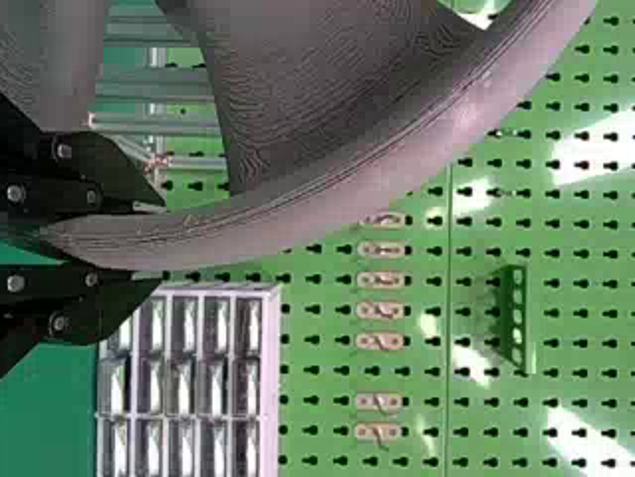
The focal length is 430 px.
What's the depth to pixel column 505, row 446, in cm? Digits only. 69.8
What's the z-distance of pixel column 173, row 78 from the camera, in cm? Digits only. 46.7
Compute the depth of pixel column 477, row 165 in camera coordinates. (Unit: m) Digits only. 0.698
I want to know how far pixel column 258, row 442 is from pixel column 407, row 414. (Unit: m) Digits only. 0.273
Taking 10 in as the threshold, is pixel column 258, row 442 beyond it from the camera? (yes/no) yes
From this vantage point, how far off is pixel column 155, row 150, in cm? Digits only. 71.2
